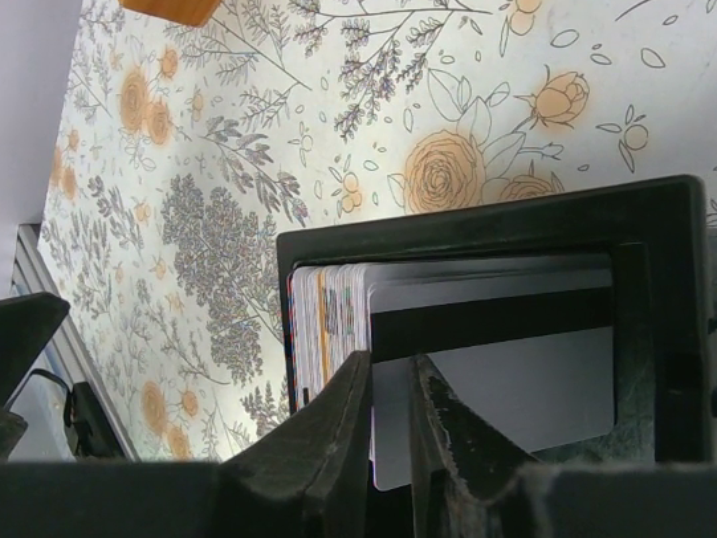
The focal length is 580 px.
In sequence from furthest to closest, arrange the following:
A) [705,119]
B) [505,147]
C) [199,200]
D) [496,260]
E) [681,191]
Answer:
[199,200]
[505,147]
[705,119]
[496,260]
[681,191]

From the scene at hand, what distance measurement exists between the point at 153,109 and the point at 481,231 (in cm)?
33.0

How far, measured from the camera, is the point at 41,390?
21.98 inches

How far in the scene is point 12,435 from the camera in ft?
0.565

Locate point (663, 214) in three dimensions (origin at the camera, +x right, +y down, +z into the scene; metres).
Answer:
(0.056, -0.010, 0.102)

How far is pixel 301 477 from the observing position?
68mm

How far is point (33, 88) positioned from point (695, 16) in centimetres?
53.5

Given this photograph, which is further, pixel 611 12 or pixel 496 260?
pixel 611 12

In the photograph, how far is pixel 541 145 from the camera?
19.8 centimetres

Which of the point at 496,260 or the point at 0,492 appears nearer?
the point at 0,492

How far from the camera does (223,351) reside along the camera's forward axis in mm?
354

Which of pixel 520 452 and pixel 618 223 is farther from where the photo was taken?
pixel 618 223

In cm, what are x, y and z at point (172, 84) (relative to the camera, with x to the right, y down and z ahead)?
(-11.7, -11.7, 37.5)

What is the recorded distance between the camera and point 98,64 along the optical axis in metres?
0.454

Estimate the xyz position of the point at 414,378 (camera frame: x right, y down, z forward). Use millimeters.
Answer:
(12, 24, 123)

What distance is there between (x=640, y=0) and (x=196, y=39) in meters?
0.261

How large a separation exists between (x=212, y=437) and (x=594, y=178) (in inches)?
11.32

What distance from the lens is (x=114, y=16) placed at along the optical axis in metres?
0.428

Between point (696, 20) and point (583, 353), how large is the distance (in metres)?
0.104

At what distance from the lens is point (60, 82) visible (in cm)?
53.2

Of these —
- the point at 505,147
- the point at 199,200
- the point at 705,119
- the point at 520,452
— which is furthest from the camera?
the point at 199,200

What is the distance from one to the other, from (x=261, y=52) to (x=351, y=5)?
0.068 m

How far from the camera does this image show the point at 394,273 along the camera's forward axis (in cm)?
13.9
